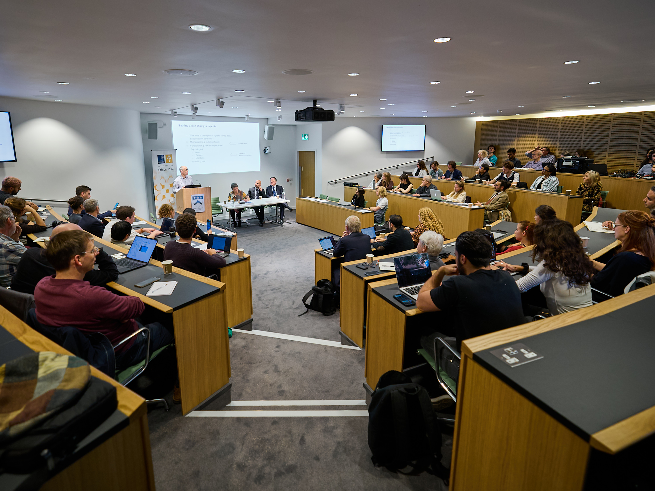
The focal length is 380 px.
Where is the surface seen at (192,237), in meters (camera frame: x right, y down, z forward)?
(-1.54, -0.09, 4.27)

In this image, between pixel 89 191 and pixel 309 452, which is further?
pixel 89 191

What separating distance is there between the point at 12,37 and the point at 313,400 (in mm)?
3676

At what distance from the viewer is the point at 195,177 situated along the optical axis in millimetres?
11088

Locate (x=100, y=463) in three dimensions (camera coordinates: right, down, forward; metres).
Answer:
(-0.74, 0.71, 1.23)

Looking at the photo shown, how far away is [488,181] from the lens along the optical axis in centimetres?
930

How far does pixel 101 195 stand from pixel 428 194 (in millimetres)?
7785

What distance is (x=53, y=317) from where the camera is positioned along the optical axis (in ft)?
7.21

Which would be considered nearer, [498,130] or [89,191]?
[89,191]

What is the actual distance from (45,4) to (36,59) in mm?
1926

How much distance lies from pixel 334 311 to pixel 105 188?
22.7 feet

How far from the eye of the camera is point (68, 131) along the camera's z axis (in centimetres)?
788

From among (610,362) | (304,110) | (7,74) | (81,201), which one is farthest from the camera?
(304,110)

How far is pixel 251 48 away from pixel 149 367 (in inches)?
114

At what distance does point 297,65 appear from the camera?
4.02 metres

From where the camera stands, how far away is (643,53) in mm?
3588

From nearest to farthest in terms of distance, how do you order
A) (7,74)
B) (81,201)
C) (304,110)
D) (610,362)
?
1. (610,362)
2. (7,74)
3. (81,201)
4. (304,110)

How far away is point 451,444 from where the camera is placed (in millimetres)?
2726

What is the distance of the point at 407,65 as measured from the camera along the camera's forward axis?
408 centimetres

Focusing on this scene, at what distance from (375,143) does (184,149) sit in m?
6.20

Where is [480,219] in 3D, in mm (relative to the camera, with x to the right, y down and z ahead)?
(3234, -552, 8174)

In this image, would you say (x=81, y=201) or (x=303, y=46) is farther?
(x=81, y=201)

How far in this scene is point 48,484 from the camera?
3.58 ft
